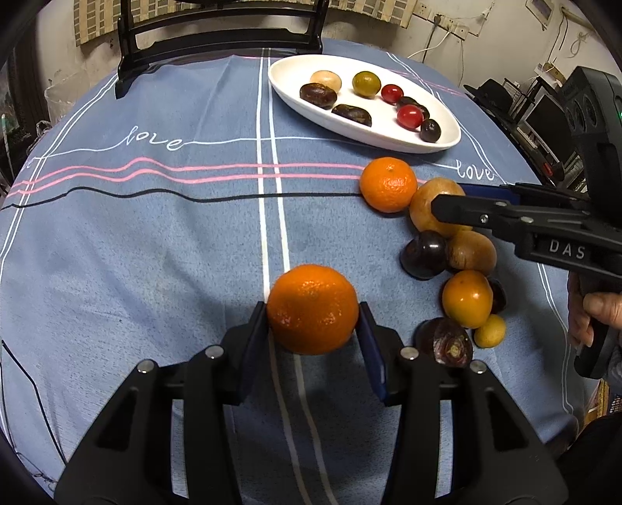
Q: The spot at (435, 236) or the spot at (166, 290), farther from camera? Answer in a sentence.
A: Between the spot at (435, 236) and the spot at (166, 290), the more distant from the lens is the spot at (435, 236).
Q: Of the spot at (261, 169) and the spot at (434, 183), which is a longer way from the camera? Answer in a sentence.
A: Of the spot at (261, 169) and the spot at (434, 183), the more distant from the viewpoint is the spot at (261, 169).
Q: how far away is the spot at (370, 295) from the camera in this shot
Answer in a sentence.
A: The z-distance from the camera to the spot at (370, 295) is 14.8 centimetres.
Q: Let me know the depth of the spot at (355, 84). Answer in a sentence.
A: Judging by eye, the spot at (355, 84) is 26.3 centimetres from the camera.
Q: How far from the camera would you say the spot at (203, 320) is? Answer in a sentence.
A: Along the camera's viewing axis, the spot at (203, 320) is 11.5 centimetres out.
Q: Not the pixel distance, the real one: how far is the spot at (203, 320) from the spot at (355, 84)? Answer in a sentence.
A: Between the spot at (203, 320) and the spot at (355, 84), the distance is 32.0 centimetres.
